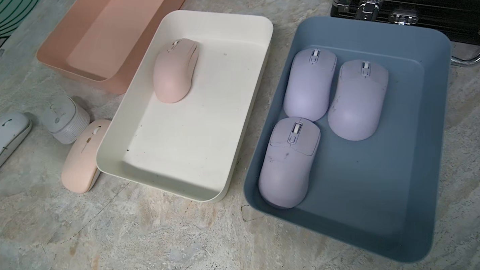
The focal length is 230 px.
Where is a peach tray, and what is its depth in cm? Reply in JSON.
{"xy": [94, 48], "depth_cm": 44.4}
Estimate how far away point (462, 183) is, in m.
0.258
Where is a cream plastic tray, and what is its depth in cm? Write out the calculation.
Pixel: (168, 146)
Endpoints: (157, 187), (211, 12)
Size in pixels = sqrt((211 - 157)**2 + (187 - 12)**2) = 183 px
Real size ~ 27.2 cm
Depth = focal length * real size / size in pixels = 230 * 27.2 / 183 = 34.2 cm
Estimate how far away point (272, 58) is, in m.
0.364
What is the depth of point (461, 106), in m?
0.287
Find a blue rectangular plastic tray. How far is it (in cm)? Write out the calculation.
Pixel: (368, 203)
Endpoints: (335, 238), (360, 20)
Size in pixels = sqrt((360 - 335)**2 + (238 - 20)**2) = 219 px
Real size ~ 27.1 cm
Depth = focal length * real size / size in pixels = 230 * 27.1 / 219 = 28.5 cm
